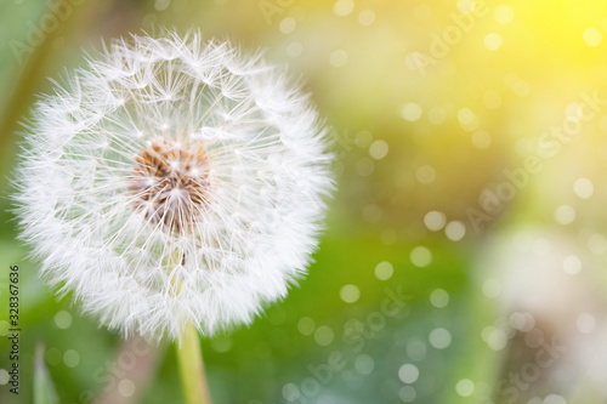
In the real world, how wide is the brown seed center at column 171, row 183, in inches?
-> 0.5 in
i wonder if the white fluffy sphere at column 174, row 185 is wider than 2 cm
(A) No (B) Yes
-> B
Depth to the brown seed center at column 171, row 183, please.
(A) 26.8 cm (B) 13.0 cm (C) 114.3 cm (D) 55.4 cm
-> B
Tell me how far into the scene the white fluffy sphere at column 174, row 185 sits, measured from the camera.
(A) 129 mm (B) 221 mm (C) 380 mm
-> A
